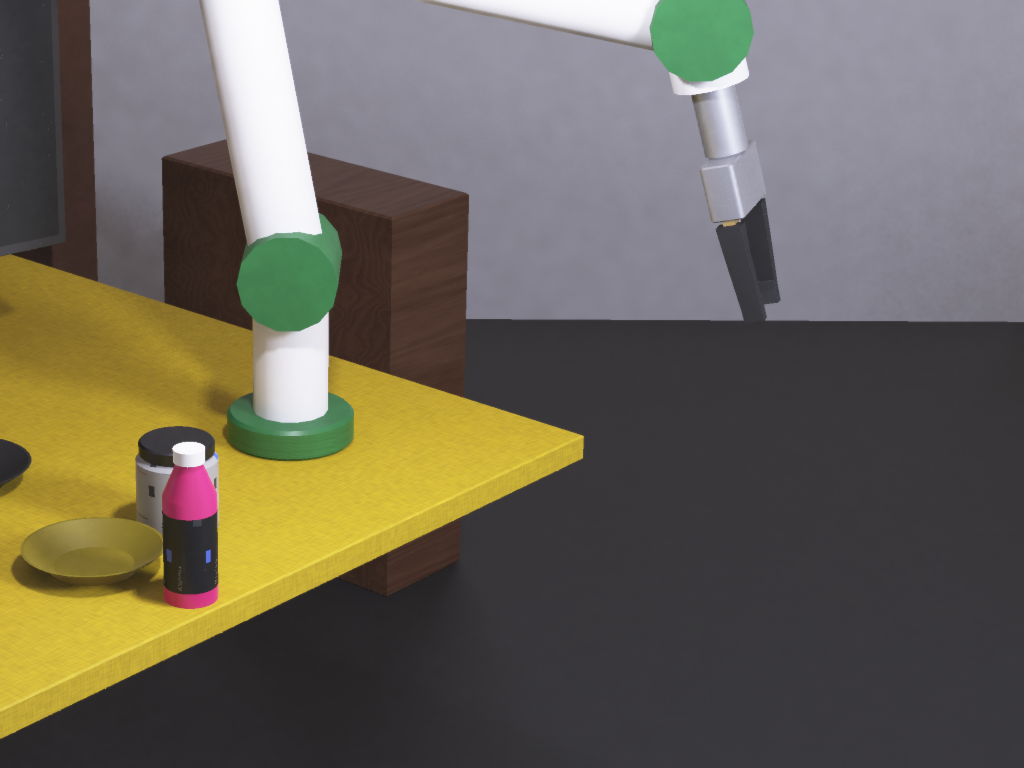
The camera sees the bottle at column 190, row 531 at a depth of two hundred thirty-three centimetres.
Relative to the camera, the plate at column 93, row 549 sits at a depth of two hundred forty-seven centimetres.
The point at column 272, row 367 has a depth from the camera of two hundred seventy centimetres.
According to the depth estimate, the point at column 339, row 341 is four hundred eight centimetres from the camera.
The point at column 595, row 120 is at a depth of five hundred thirty-six centimetres.
